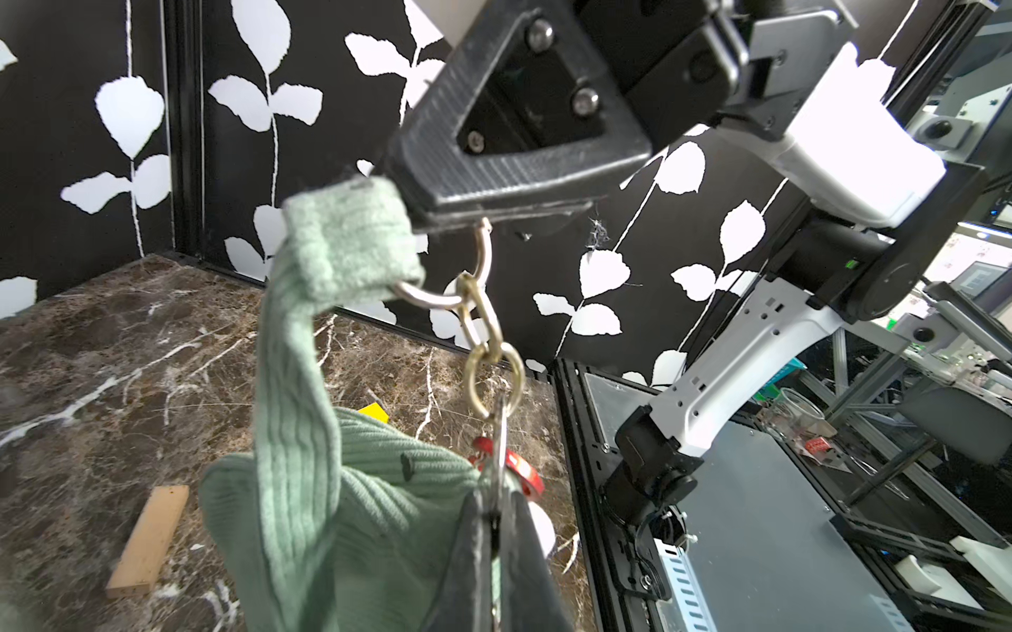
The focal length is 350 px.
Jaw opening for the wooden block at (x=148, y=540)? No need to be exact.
32 millimetres
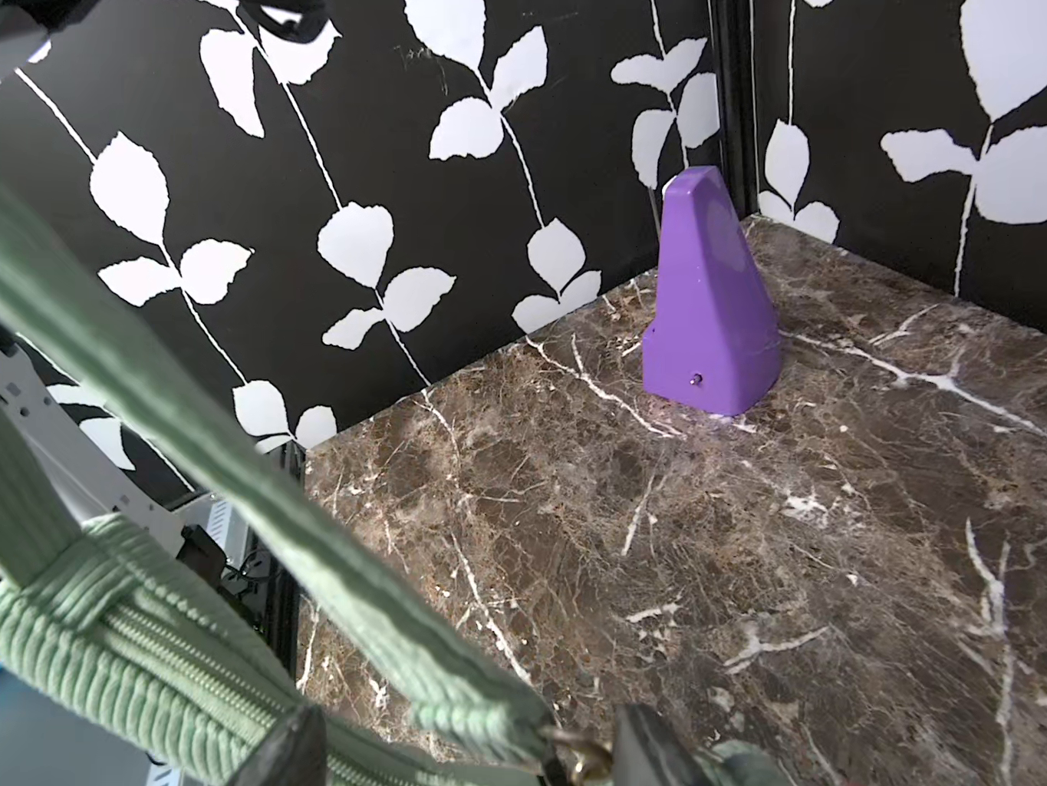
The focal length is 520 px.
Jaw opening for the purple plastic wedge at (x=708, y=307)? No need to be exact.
103 millimetres
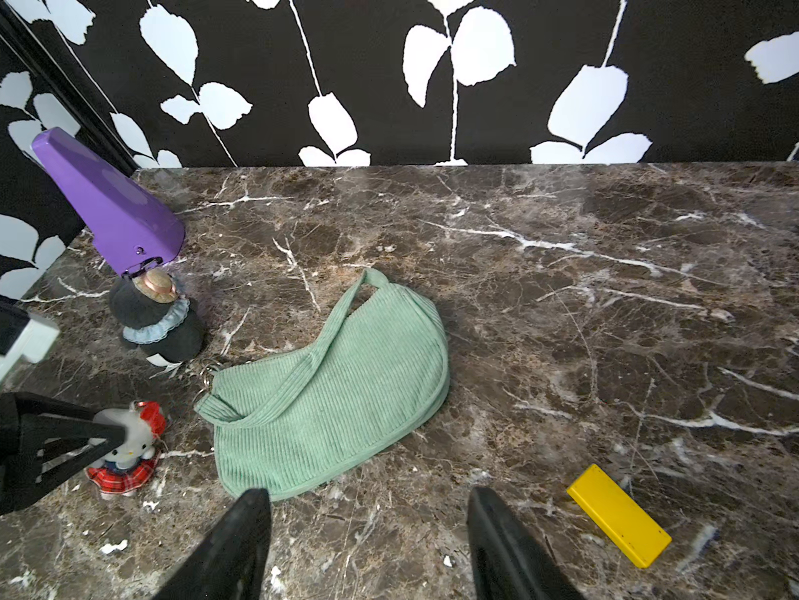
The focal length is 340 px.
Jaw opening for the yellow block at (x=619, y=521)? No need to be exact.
31 millimetres
